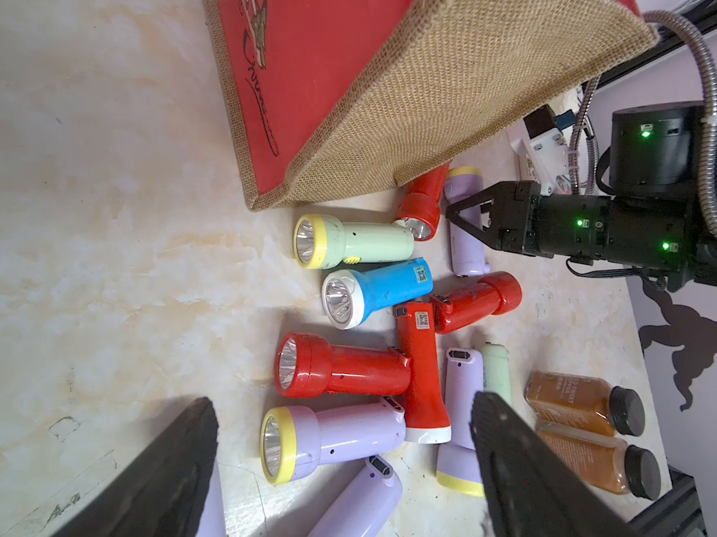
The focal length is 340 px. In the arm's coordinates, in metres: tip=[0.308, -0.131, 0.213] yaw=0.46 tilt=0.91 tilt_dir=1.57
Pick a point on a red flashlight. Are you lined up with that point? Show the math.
Red flashlight: pixel (494, 294)
Spot straight below the gripper: (214, 372)
Gap right in the image ~ 0.294 m
Gap up in the image ~ 0.069 m
Image right, in the arm's axes = (cos(yaw), sin(yaw)) = (cos(0.46), sin(0.46)) = (0.896, 0.444)
Image up, in the arm's axes = (-sin(yaw), cos(yaw)) = (-0.444, 0.896)
Move = gap right * image right + gap up * image up = 0.294 * (0.896, 0.444) + 0.069 * (-0.444, 0.896) = (0.233, 0.192) m
New position = tip + move = (0.308, -0.131) + (0.233, 0.192) = (0.541, 0.061) m
Length of the move = sqrt(0.233**2 + 0.192**2) = 0.302 m
Lined up (within 0.02 m)? 0.302 >= 0.02, so no
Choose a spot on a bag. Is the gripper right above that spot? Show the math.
Bag: pixel (396, 44)
Spot straight below the gripper: (214, 372)
Gap right in the image ~ 0.020 m
Gap up in the image ~ 0.124 m
Image right, in the arm's axes = (cos(yaw), sin(yaw)) = (cos(0.46), sin(0.46)) = (0.896, 0.444)
Image up, in the arm's axes = (-sin(yaw), cos(yaw)) = (-0.444, 0.896)
Move = gap right * image right + gap up * image up = 0.020 * (0.896, 0.444) + 0.124 * (-0.444, 0.896) = (-0.037, 0.120) m
New position = tip + move = (0.308, -0.131) + (-0.037, 0.120) = (0.271, -0.011) m
Length of the move = sqrt((-0.037)**2 + 0.120**2) = 0.126 m
Lined up (within 0.02 m)? 0.126 >= 0.02, so no
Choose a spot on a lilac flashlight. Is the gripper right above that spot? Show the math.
Lilac flashlight: pixel (355, 518)
Spot straight below the gripper: (214, 372)
Gap right in the image ~ 0.109 m
Gap up in the image ~ -0.101 m
Image right, in the arm's axes = (cos(yaw), sin(yaw)) = (cos(0.46), sin(0.46)) = (0.896, 0.444)
Image up, in the arm's axes = (-sin(yaw), cos(yaw)) = (-0.444, 0.896)
Move = gap right * image right + gap up * image up = 0.109 * (0.896, 0.444) + (-0.101) * (-0.444, 0.896) = (0.143, -0.042) m
New position = tip + move = (0.308, -0.131) + (0.143, -0.042) = (0.451, -0.173) m
Length of the move = sqrt(0.143**2 + (-0.042)**2) = 0.149 m
Lined up (within 0.02 m)? 0.149 >= 0.02, so no
